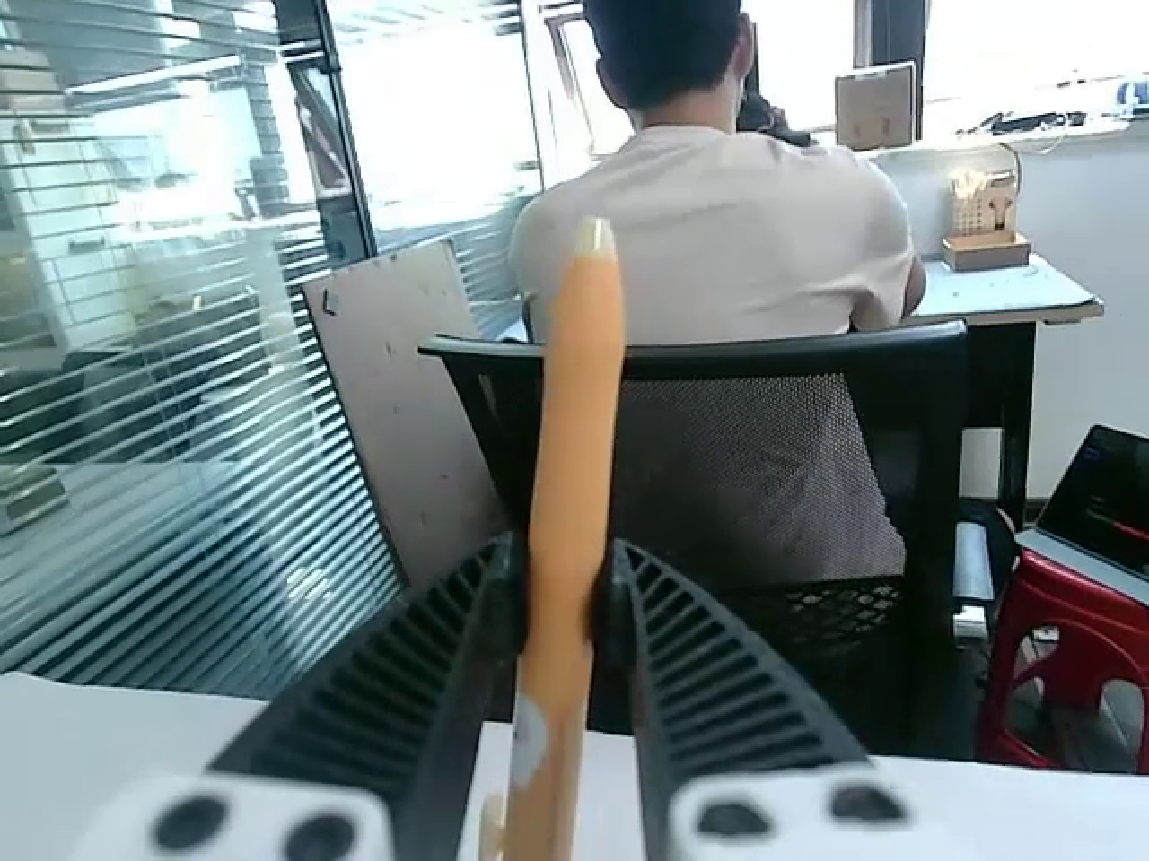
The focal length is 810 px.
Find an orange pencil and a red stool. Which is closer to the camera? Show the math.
Orange pencil: pixel (587, 327), depth ≈ 12.4 cm
Red stool: pixel (1103, 644), depth ≈ 112.3 cm
Compare the depths: 12.4 < 112.3
Answer: orange pencil
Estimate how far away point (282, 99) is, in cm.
118.0
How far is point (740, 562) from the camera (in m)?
0.831
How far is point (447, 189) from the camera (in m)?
1.532
